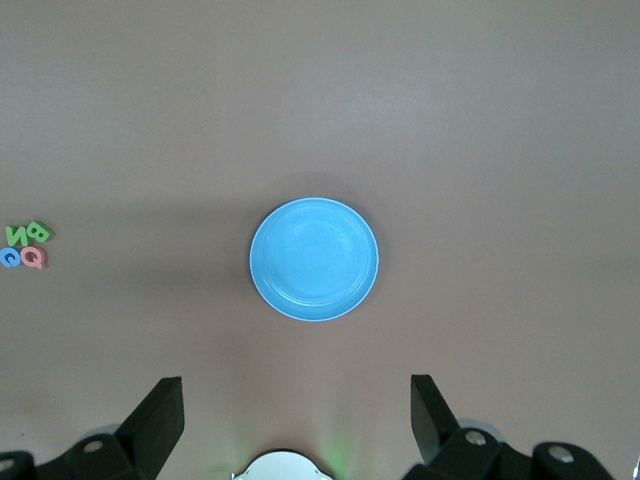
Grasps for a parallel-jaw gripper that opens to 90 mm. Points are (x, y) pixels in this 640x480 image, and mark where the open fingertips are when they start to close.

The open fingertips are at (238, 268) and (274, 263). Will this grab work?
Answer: Yes

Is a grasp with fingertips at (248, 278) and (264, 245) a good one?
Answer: No

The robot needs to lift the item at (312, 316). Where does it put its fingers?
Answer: [[242, 266], [271, 265]]

